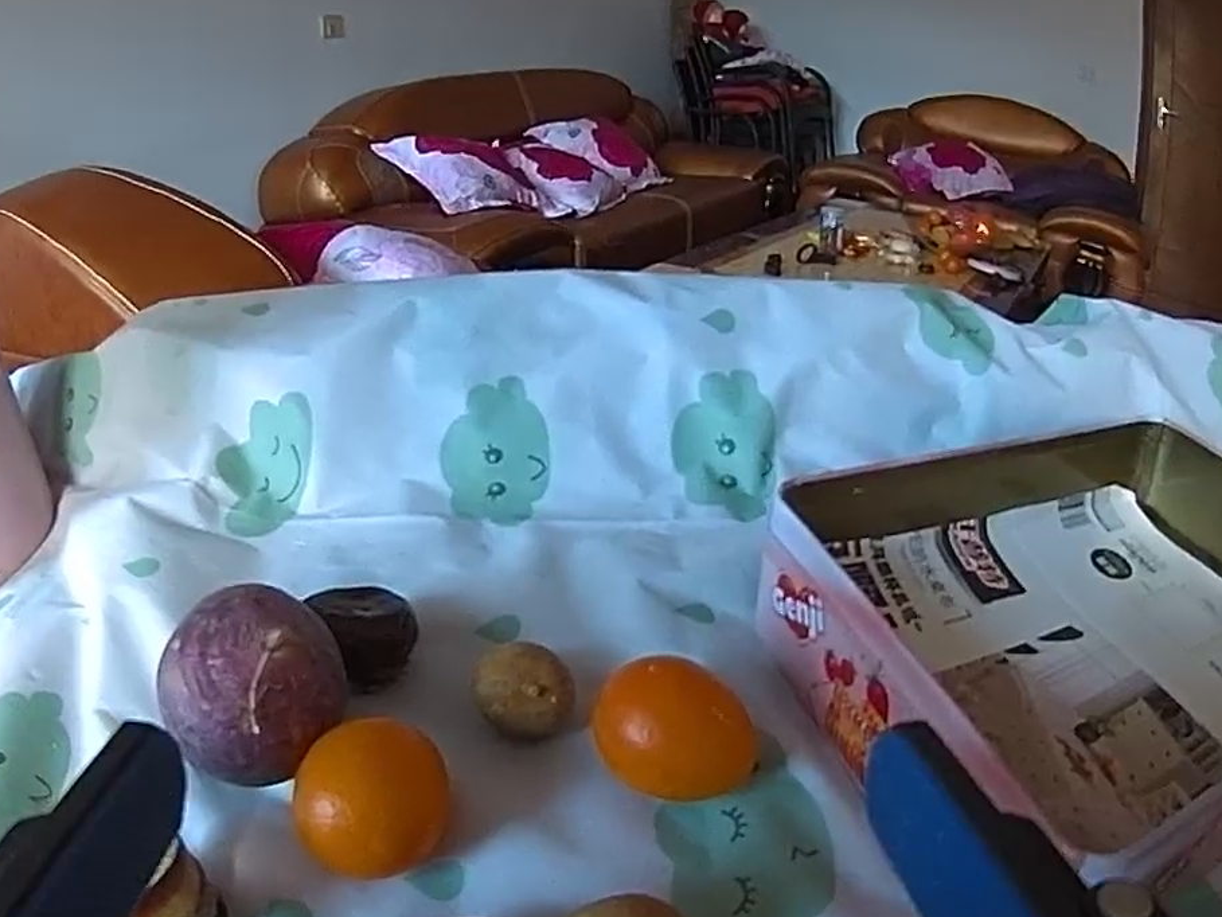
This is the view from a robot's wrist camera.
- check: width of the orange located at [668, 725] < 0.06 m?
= Yes
